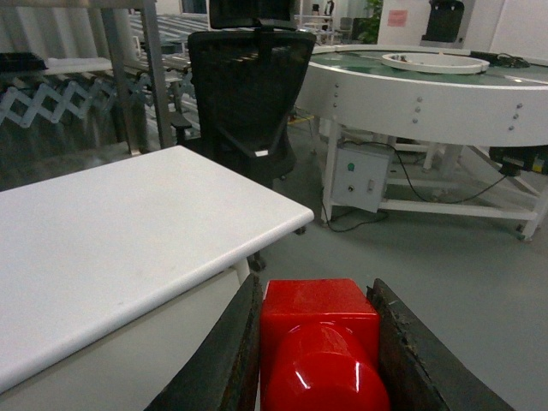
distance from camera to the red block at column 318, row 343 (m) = 0.07
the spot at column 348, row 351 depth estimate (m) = 0.07
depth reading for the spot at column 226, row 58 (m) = 1.19
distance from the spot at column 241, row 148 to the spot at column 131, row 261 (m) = 0.94
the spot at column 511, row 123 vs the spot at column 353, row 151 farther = spot at column 353, row 151
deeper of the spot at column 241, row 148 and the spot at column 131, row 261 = spot at column 241, row 148
